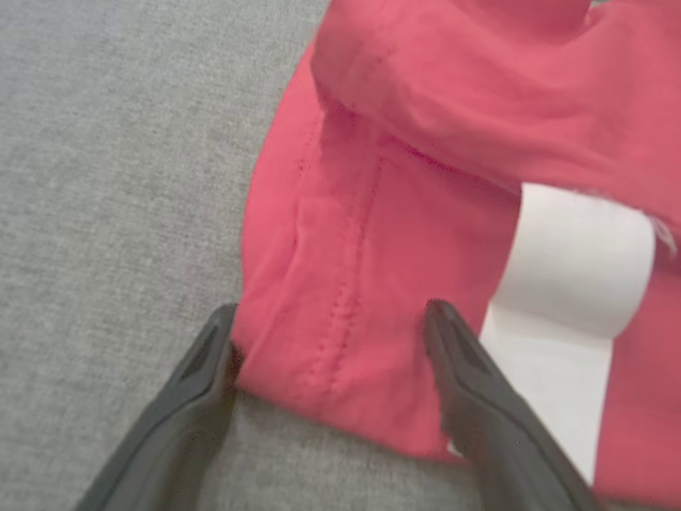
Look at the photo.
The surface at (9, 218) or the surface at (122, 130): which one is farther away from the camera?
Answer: The surface at (122, 130).
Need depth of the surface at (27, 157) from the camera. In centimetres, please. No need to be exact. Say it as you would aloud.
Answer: Eleven centimetres.
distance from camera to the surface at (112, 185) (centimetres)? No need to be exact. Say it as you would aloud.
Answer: Eleven centimetres.
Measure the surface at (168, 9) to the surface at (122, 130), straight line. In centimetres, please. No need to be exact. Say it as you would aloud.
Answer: Six centimetres.
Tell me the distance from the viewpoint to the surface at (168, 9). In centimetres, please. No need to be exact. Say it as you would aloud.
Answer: Sixteen centimetres.
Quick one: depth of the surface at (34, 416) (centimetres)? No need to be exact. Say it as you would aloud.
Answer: Eight centimetres.
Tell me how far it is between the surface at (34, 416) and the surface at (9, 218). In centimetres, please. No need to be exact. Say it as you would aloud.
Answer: Five centimetres.
